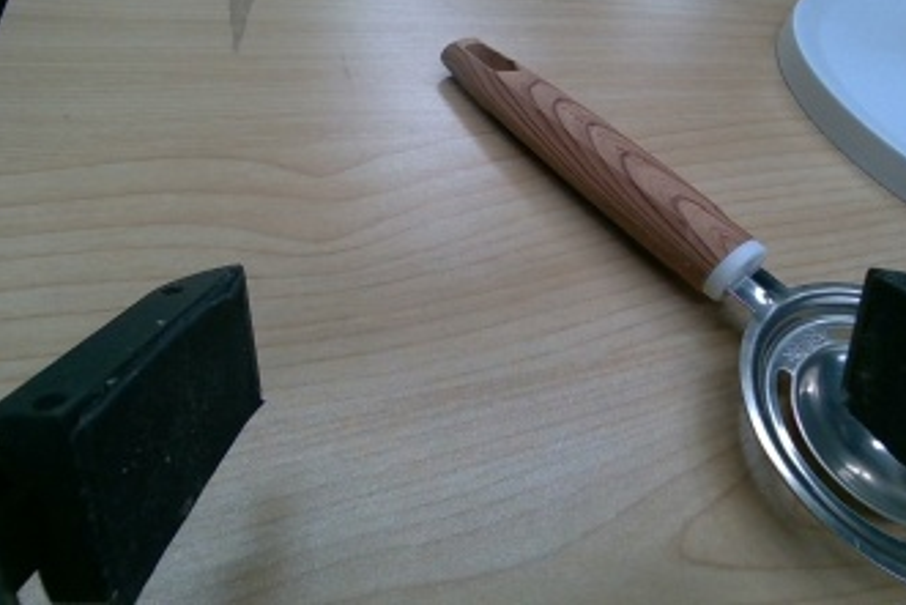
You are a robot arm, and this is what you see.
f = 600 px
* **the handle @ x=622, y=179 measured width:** 1.9 centimetres.
